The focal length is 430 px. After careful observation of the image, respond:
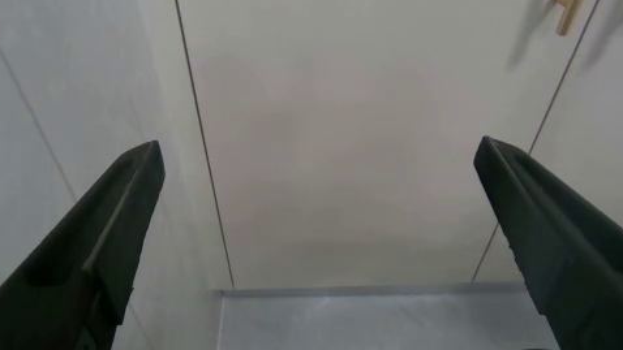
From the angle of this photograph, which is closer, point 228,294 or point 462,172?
point 462,172

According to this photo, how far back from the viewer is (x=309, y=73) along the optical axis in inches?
17.65

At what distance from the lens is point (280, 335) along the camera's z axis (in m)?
0.759

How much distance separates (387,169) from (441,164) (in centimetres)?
6.6

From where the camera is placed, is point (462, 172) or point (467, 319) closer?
point (462, 172)

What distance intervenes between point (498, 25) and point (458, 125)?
0.396 feet

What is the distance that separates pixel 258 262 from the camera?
0.681 meters

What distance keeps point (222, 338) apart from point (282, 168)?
0.381 meters

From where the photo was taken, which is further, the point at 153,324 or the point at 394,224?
the point at 394,224

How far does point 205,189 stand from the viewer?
0.568m

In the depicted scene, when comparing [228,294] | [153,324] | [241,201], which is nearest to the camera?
[153,324]

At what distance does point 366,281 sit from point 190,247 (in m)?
0.305

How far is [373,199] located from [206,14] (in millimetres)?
318

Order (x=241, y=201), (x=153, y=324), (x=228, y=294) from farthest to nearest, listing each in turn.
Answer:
(x=228, y=294), (x=241, y=201), (x=153, y=324)

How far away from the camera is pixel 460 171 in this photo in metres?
0.545

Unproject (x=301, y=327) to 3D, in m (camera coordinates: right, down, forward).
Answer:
(-0.018, 0.278, 0.772)

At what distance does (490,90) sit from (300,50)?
20.9 centimetres

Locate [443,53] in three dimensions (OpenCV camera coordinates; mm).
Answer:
(133, -122, 432)

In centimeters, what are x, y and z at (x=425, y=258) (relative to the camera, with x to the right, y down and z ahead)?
(17.9, 13.1, 67.6)

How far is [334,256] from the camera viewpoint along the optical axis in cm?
67.1

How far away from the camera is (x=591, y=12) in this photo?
15.21 inches

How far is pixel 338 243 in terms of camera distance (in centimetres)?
65.0

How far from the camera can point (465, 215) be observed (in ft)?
1.988
